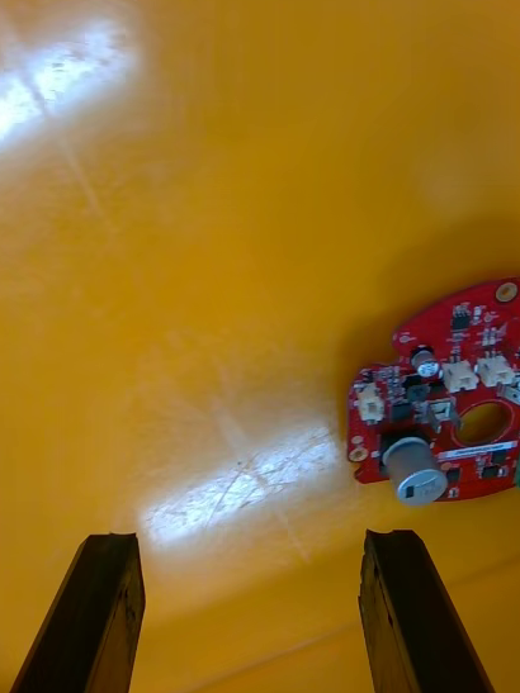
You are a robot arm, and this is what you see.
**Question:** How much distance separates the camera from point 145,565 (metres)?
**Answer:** In this image, the depth of point 145,565 is roughly 0.19 m.

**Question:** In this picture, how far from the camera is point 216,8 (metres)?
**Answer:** Point 216,8 sits 0.12 m from the camera.

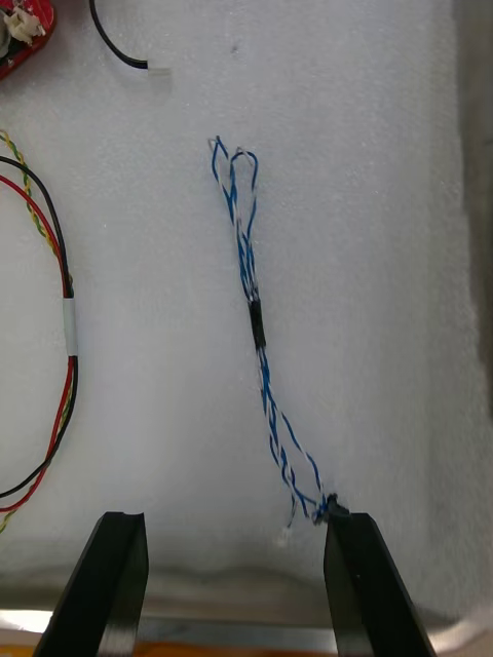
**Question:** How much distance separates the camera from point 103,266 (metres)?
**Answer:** In this image, the depth of point 103,266 is roughly 0.16 m.

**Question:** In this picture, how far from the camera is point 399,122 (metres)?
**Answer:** Point 399,122 sits 0.14 m from the camera.

